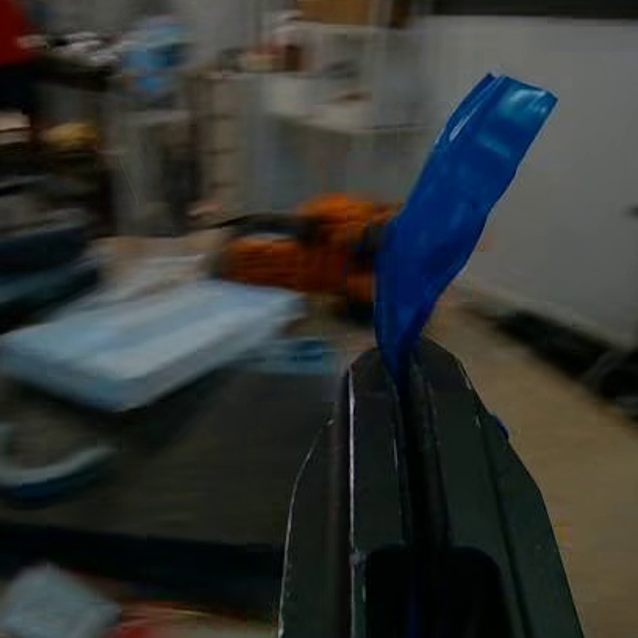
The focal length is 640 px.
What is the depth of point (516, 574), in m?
0.06
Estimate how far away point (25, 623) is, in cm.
24.9
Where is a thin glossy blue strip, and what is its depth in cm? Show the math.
Position in the image: (449, 208)
Opposite edges: (375, 338), (518, 81)
Size in the image = √((518 - 375)² + (338 - 81)²) = 294 px
Physical size ≈ 4.2 cm
Distance = focal length · physical size / size in the image = 640 · 4.2 / 294 = 9.1 cm
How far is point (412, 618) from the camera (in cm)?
7.1
